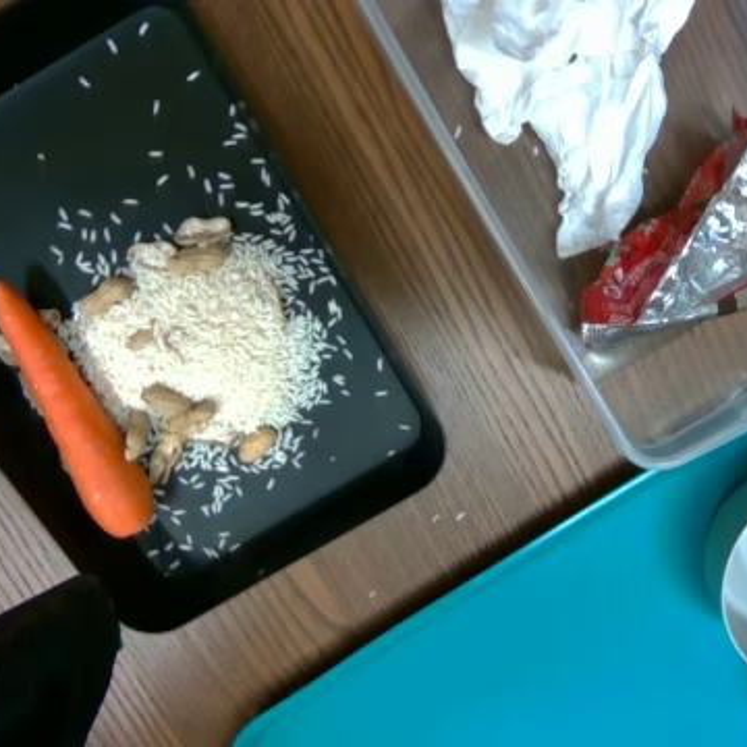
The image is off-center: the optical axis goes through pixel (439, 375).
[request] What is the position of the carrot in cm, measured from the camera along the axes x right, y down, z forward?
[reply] (-15.8, 5.1, 32.4)
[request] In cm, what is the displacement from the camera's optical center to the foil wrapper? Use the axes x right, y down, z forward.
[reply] (12.6, -5.3, 31.2)
